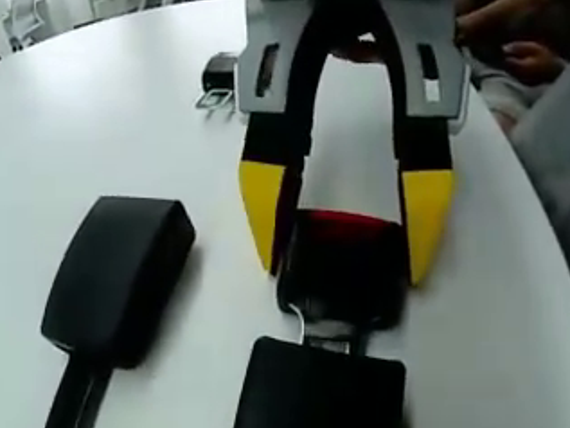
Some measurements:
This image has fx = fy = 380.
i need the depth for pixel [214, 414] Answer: 0.125 meters.
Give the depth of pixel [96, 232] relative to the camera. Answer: 0.151 meters.
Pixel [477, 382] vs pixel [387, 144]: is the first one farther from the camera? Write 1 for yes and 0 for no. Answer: 0
